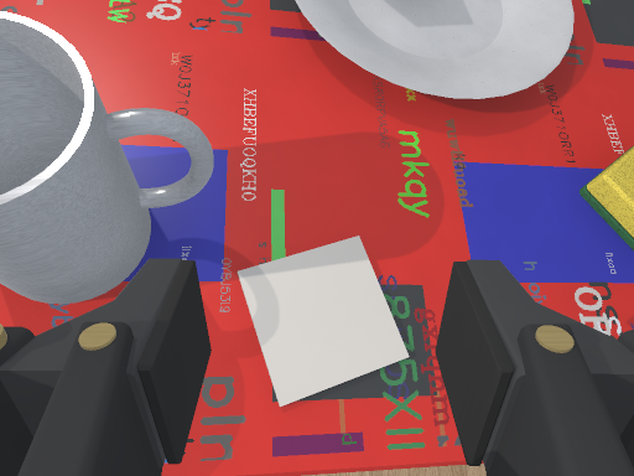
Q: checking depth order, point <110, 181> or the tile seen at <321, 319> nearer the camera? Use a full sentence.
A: Depth-wise, of point <110, 181> and the tile seen at <321, 319>, the nearer is point <110, 181>.
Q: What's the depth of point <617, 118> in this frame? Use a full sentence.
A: Seen from the camera, point <617, 118> lies at a depth of 33.0 cm.
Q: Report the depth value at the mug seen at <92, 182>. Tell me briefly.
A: The depth of the mug seen at <92, 182> is 15.8 cm.
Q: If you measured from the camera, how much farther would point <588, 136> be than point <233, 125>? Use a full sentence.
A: Along the optical axis, point <588, 136> lies beyond point <233, 125> by 4.3 cm.
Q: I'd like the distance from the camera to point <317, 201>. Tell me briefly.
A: Point <317, 201> appears at a camera distance of 26.5 cm.
